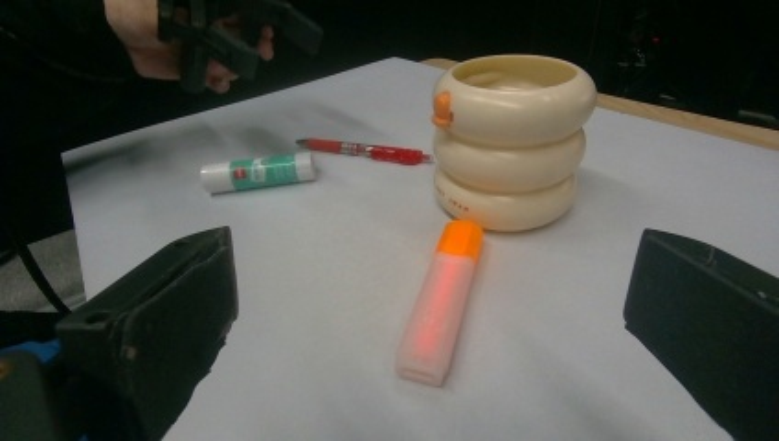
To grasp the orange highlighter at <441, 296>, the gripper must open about 0.026m.
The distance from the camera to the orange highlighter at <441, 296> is 0.216m.
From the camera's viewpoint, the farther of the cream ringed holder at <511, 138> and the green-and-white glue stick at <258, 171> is the green-and-white glue stick.
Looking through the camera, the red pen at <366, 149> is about 0.387m away.
